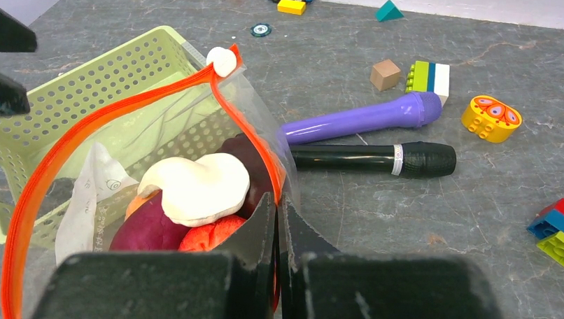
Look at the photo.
How far into the scene is the spot at pixel 494,100, counting from the camera in centimetres? Return JSON.
=> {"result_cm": 40.0}
Depth estimate for the spot at pixel 189,240, please. (Unit: centimetres) Return JSON.
=> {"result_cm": 19.1}
Any idea how far the spot at pixel 481,137 is from the spot at pixel 266,59 in centimetres? Return JSON.
=> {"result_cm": 34.9}
How far is the spot at pixel 450,285 from where the picture was taken in centimetres? Return JSON.
=> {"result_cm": 3.2}
